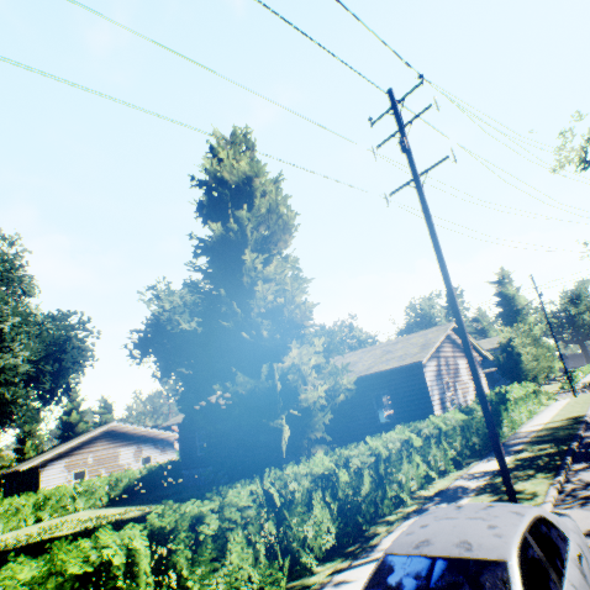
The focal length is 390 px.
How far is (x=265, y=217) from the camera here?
22821 millimetres

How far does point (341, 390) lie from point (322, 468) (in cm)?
1010

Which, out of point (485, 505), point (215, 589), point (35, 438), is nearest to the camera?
point (485, 505)

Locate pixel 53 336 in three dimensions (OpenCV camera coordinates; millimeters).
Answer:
(-21424, 3743, 36725)

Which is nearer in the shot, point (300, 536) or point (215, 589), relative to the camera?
point (215, 589)

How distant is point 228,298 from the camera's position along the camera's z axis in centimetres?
2016

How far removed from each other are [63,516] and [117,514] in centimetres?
754

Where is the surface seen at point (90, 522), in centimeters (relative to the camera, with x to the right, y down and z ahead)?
(-1081, 1216, 2156)

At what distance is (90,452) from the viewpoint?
32.5 m

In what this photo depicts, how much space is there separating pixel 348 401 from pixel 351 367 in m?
2.03

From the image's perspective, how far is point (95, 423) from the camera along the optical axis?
60.9m

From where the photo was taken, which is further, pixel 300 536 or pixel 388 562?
pixel 300 536

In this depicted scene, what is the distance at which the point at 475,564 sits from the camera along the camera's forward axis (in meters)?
3.45

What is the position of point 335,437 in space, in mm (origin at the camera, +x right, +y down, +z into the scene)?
(2258, 7845, 21436)

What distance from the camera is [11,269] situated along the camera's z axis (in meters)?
43.4

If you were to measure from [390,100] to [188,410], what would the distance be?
15039mm

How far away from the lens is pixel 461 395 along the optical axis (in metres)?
21.5

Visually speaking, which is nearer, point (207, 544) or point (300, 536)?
point (207, 544)

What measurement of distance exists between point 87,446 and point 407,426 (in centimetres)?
2884

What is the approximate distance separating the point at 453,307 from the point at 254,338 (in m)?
11.4

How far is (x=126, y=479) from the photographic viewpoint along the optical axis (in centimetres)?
3003

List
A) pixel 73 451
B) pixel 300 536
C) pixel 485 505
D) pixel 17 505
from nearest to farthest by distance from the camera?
1. pixel 485 505
2. pixel 300 536
3. pixel 17 505
4. pixel 73 451

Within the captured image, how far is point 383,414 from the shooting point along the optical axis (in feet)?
99.8
